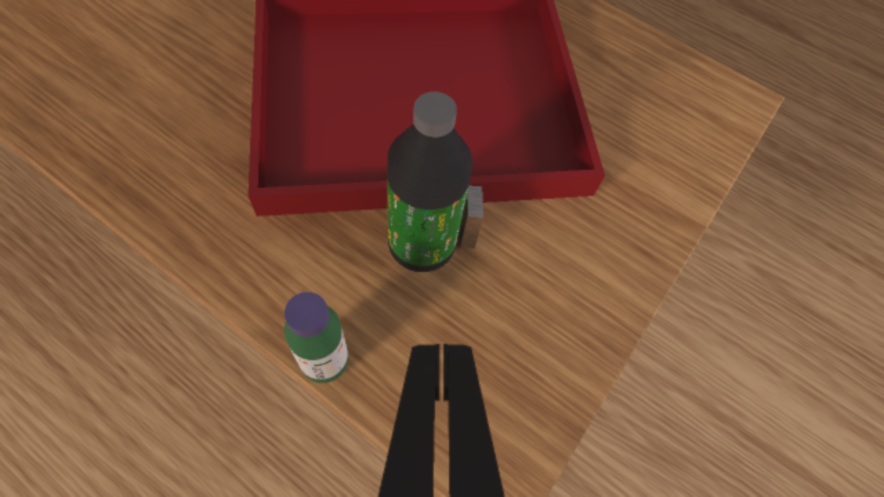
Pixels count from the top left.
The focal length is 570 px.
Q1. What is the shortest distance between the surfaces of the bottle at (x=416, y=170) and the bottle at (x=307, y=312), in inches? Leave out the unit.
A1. 3.7

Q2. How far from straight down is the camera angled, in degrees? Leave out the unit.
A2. 27

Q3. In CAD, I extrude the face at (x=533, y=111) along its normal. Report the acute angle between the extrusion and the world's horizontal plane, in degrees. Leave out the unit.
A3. 90

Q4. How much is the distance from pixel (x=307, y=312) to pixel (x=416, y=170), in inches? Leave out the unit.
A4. 5.1

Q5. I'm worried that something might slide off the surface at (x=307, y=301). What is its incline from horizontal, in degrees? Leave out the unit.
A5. 0

